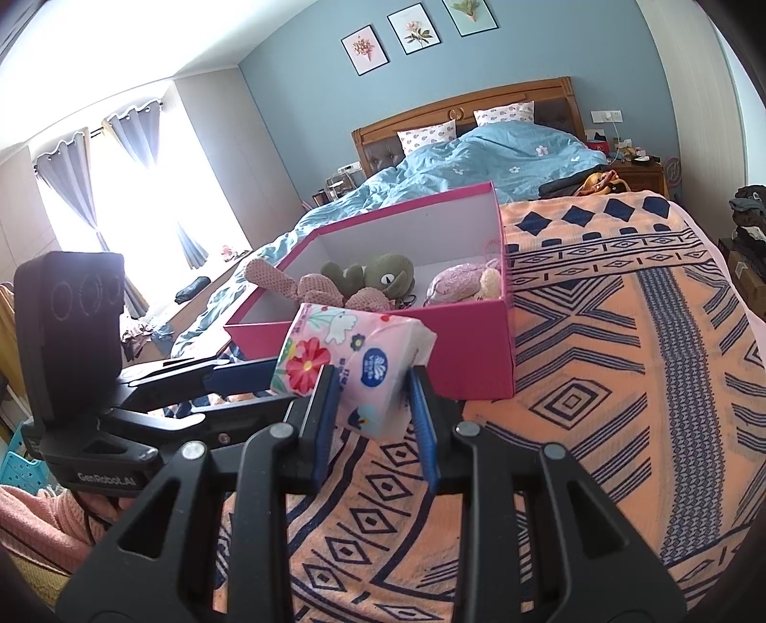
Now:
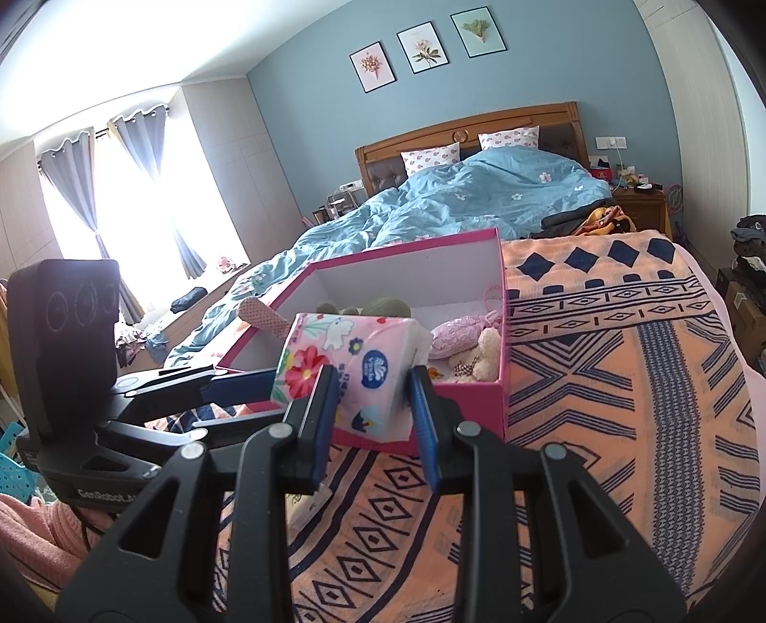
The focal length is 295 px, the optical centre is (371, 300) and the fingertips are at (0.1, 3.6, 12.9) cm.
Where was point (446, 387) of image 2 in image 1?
[450, 309]
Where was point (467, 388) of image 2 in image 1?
[472, 308]
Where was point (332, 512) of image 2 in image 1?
[343, 463]
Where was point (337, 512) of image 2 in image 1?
[348, 462]
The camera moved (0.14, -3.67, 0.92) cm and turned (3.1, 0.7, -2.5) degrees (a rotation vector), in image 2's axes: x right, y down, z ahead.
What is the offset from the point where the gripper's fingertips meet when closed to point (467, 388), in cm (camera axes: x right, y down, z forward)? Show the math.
In image 1: (472, 308)
Lens distortion: too large to triangulate
Estimated depth ≈ 16.5 cm
Right of the camera ≈ 5.8 cm
Down from the camera ≈ 5.3 cm
From the fingertips = (right, down, depth) - fingertips = (5.8, 5.3, 16.5) - (0.1, 3.6, 12.9) = (5.7, 1.7, 3.6) cm
Is that point where the fingertips would close? no
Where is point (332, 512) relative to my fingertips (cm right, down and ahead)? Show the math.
In image 1: (343, 463)
Lens distortion: too large to triangulate
Estimated depth ≈ 21.3 cm
Right of the camera ≈ -3.5 cm
Down from the camera ≈ 19.0 cm
From the fingertips = (right, down, depth) - fingertips = (-3.5, 19.0, 21.3) - (0.1, 3.6, 12.9) = (-3.6, 15.4, 8.4) cm
Is that point where the fingertips would close? no
